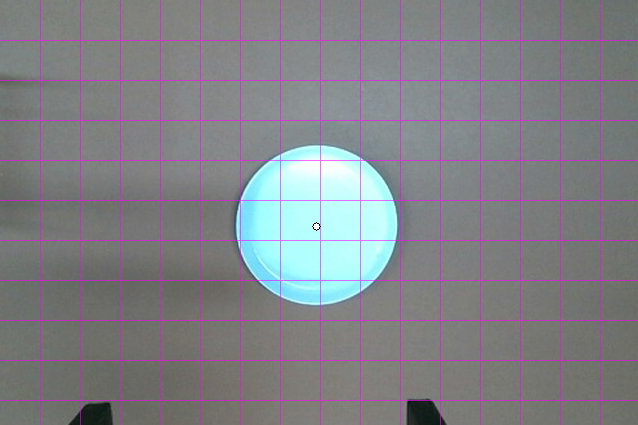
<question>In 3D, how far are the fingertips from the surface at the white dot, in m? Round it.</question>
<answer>That's about 0.43 m.</answer>
